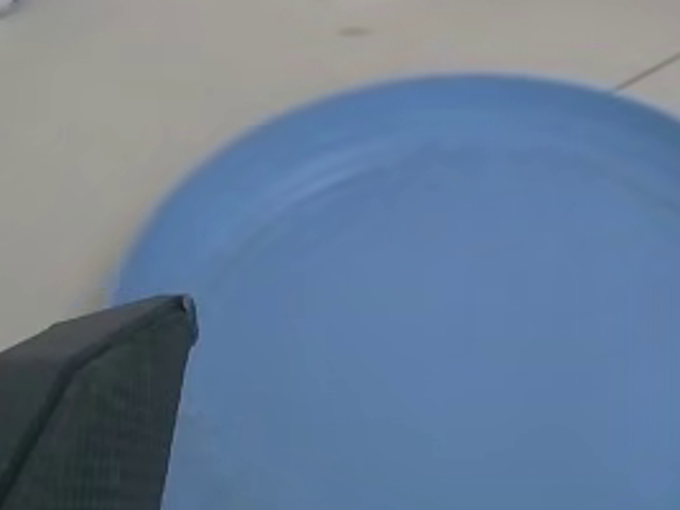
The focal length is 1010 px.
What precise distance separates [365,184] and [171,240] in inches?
2.50

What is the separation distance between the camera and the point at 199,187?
0.297 meters

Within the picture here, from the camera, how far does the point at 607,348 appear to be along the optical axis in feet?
0.858

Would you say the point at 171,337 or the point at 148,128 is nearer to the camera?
the point at 171,337

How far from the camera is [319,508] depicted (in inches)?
9.19

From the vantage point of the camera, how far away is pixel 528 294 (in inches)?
10.93

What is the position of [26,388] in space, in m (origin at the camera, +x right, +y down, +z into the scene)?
(-0.023, 0.010, 0.076)

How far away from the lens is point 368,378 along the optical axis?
262mm

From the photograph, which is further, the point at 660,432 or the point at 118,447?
the point at 660,432

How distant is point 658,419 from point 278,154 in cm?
13.8

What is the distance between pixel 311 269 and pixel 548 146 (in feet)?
0.286

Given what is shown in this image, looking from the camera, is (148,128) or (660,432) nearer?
(660,432)

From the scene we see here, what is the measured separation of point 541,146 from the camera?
317 mm

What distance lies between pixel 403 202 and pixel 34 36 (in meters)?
0.185

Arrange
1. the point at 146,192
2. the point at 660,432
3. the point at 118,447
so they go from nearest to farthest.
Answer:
the point at 118,447 → the point at 660,432 → the point at 146,192

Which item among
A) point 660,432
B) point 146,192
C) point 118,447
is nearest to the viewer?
point 118,447

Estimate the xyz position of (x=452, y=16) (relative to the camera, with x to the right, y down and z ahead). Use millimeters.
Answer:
(44, -94, 393)

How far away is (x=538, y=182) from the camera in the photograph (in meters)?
0.308

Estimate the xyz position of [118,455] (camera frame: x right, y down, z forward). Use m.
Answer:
(-0.018, 0.016, 0.084)

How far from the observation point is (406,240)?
11.66 inches

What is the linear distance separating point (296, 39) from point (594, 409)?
0.203m

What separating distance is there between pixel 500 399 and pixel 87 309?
12.1cm

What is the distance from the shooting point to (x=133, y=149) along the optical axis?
1.140ft
